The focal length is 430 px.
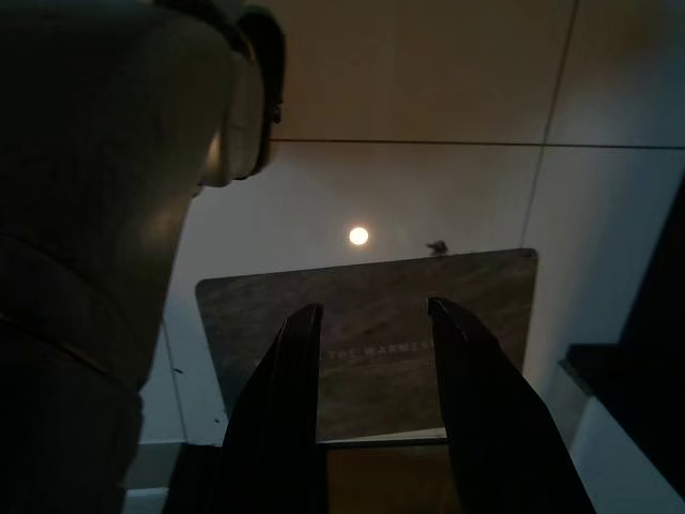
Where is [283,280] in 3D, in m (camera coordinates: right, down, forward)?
(-0.097, 0.050, 0.702)

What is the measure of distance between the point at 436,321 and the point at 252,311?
25.36 inches

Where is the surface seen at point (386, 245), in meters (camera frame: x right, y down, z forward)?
(0.070, -0.006, 0.688)

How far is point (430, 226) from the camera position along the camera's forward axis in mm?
677

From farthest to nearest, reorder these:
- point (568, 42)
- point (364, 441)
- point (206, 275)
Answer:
point (364, 441) > point (206, 275) > point (568, 42)

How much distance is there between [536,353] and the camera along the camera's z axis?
2.625 ft

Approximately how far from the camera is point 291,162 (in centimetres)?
61.8

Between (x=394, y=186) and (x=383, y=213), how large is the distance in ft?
0.147

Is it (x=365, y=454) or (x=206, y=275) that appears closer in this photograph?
(x=206, y=275)

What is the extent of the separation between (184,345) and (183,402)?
13.2cm

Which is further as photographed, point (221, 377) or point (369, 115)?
point (221, 377)

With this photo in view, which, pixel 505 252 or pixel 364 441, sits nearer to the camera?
pixel 505 252

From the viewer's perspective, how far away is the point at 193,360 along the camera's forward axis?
76.1 centimetres

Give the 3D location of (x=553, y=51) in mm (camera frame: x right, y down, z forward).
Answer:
(283, -264, 577)

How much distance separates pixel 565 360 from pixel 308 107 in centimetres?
65.4

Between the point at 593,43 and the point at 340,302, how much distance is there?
520 mm

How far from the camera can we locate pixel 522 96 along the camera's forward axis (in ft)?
1.966

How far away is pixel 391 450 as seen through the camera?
2.875ft

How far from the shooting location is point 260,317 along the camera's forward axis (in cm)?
73.0

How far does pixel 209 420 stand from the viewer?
0.822m

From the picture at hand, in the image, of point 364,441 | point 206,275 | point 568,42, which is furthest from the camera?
point 364,441

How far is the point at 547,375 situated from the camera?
2.706 ft

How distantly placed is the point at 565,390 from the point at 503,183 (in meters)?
0.423
